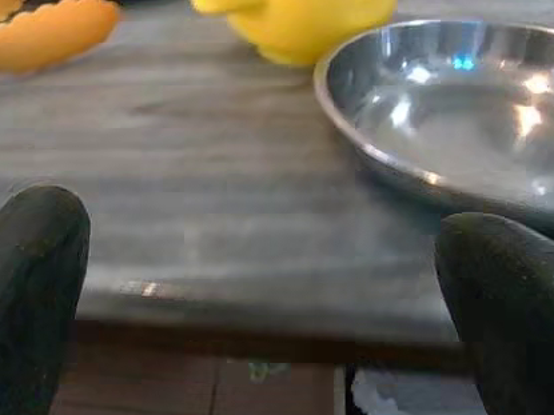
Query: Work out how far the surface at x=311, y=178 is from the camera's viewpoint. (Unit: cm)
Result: 23.4 cm
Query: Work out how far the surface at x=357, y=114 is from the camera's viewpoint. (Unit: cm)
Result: 26.6 cm
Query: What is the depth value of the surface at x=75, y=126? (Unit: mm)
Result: 263 mm
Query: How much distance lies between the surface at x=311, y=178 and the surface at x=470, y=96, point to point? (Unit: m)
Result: 0.102 m
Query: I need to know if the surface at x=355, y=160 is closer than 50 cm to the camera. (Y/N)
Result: Y
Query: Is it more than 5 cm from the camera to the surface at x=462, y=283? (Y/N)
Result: Y
